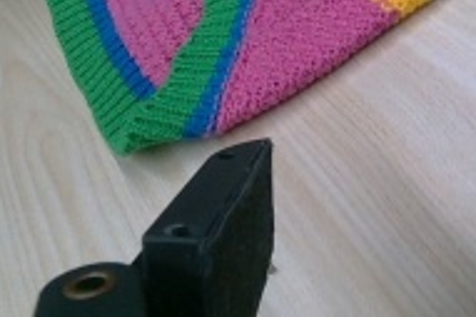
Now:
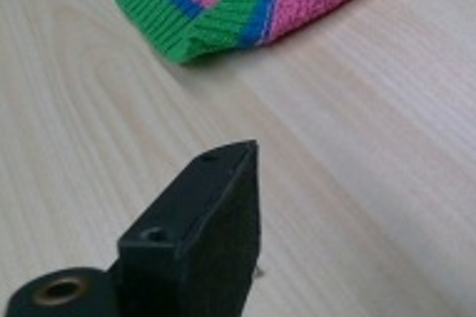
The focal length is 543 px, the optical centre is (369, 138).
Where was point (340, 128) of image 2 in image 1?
[284, 249]
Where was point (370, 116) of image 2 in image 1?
[316, 238]
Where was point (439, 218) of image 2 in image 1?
out of view
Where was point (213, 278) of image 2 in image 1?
on the gripper
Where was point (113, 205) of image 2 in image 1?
hidden
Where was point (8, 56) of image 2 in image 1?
out of view
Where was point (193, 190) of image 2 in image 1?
on the gripper
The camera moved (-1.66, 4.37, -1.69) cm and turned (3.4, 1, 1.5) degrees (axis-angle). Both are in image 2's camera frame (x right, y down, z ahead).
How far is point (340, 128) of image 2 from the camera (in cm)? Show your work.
Match in image 1: (284, 249)
Lens distortion: small
Corrected for the turn = (284, 249) rotated by (-3.4, -1, -1.5) degrees = (276, 286)
Disparity in y = 286 - 128 = 158 px
Pixels from centre = 286 - 138 = 148 px
Depth = (focal length · move down - pixels from centre · move ahead) / disparity = (543 · 4.37 - 148 · (-1.69)) / 158 = (2372.91 - (-250.12)) / 158 = 2623.03 / 158 = 16.6 cm
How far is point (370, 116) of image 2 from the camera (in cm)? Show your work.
Match in image 1: (316, 238)
Lens distortion: small
Corrected for the turn = (316, 238) rotated by (-3.4, -1, -1.5) degrees = (309, 273)
Disparity in y = 273 - 116 = 157 px
Pixels from centre = 273 - 138 = 135 px
Depth = (focal length · move down - pixels from centre · move ahead) / disparity = (543 · 4.37 - 135 · (-1.69)) / 157 = (2372.91 - (-228.15)) / 157 = 2601.06 / 157 = 16.6 cm
